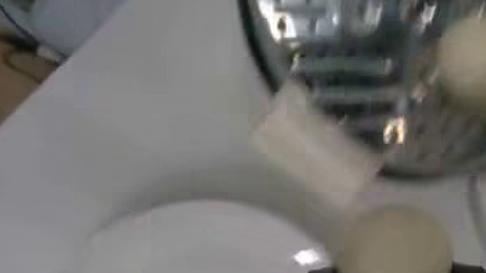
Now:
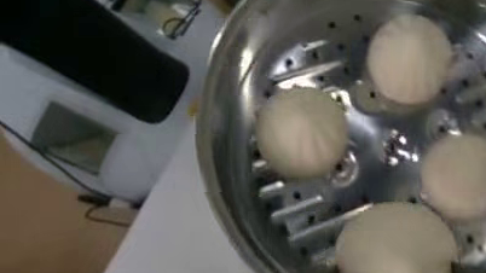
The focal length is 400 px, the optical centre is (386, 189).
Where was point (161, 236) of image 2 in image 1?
[127, 57]
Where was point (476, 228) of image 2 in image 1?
[477, 114]
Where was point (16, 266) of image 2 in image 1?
out of view
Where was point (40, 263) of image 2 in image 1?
out of view
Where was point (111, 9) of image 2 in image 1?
out of view
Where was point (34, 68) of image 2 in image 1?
out of view
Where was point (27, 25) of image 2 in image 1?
out of view
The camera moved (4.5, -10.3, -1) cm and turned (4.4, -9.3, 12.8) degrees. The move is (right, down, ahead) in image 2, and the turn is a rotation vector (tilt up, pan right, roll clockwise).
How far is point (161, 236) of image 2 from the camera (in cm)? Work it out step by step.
Match in image 1: (127, 57)
Lens distortion: small
Corrected for the turn = (127, 57) rotated by (-4.4, 9.3, -12.8) degrees = (197, 147)
Parallax in y = 147 - 236 = -89 px
Pixels from centre = 147 - 189 = -42 px
Depth = (focal length * move down - pixels from centre * move ahead) / parallax = (400 * (-10.3) - (-42) * (-1)) / (-89) = (-4120 - 42) / (-89) = -4162 / (-89) = 46.8 cm
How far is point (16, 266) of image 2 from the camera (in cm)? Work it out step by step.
Match in image 1: out of view, so can't triangulate
Depth ~ 108.0 cm
